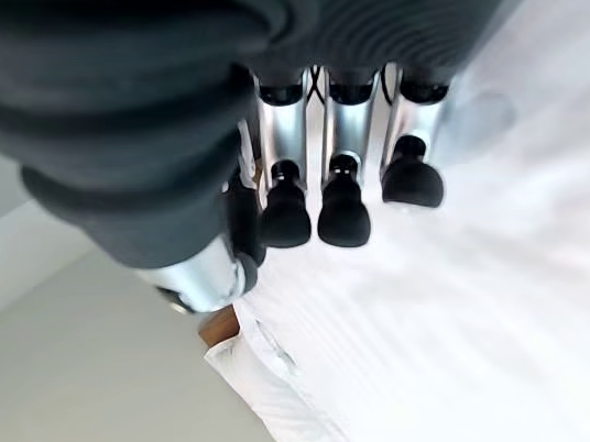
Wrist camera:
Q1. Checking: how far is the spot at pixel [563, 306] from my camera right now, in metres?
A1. 0.161 metres

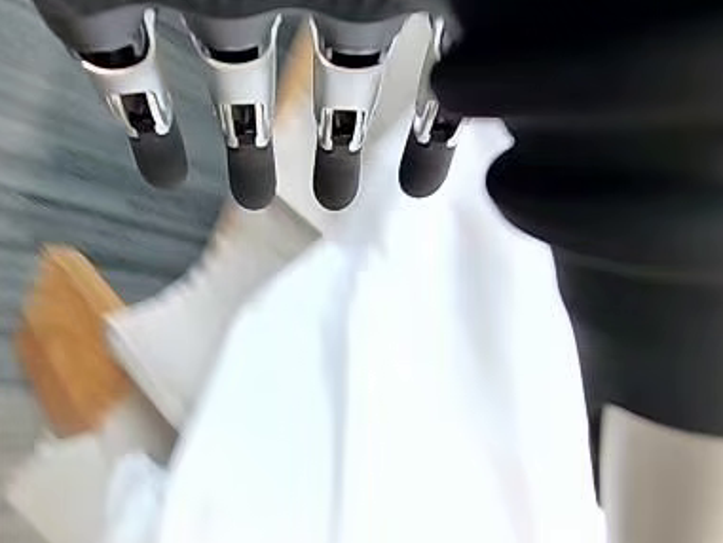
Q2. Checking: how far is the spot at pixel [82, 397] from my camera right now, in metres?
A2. 0.490 metres

